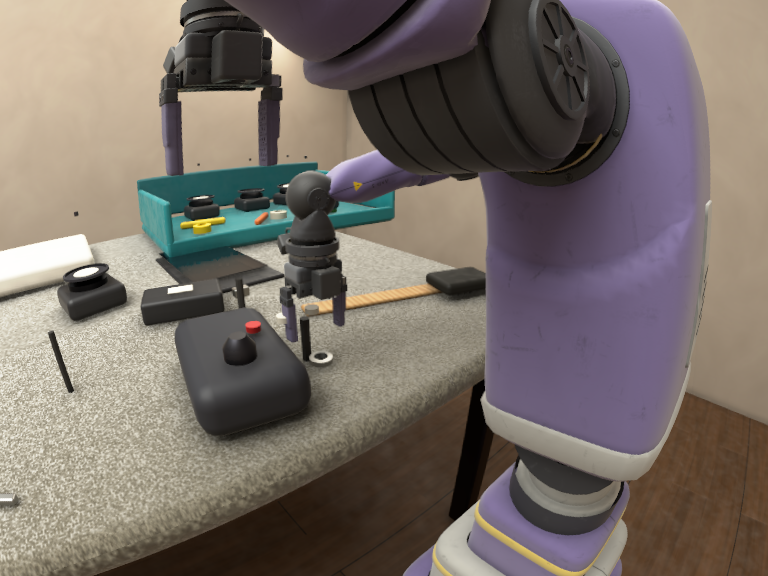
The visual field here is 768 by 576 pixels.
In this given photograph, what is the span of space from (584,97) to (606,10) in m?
0.088

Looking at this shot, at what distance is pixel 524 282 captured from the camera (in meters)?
0.245

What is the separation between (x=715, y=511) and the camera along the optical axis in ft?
2.943

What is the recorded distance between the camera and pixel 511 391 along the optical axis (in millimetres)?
269

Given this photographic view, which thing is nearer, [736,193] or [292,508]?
[292,508]

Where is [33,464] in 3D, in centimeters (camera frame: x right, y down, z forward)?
(-40.1, 20.2, 30.0)

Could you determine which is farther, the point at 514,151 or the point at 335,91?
the point at 335,91

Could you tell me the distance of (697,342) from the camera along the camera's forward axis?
59.38 inches

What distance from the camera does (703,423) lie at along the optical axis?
1.341 metres

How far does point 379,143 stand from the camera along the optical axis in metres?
0.170

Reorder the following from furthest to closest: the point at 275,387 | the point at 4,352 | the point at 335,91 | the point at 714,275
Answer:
the point at 335,91
the point at 714,275
the point at 4,352
the point at 275,387

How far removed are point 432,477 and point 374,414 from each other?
36.21 inches

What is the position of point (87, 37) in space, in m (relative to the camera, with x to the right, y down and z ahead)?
(-1.778, -1.503, 1.594)

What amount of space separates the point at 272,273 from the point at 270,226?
0.334 metres

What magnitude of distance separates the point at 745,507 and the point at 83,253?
2317 mm

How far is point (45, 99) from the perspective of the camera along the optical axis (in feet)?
5.112

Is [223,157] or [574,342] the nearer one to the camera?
[574,342]

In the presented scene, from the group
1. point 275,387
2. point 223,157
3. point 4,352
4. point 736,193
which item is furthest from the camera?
point 223,157

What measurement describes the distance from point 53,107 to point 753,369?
3972 millimetres

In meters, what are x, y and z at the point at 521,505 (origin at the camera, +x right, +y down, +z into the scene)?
(0.134, 0.211, 0.333)

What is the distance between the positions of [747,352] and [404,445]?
1649mm

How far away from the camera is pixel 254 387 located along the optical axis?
0.400m

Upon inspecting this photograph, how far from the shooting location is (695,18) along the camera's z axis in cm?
111.6
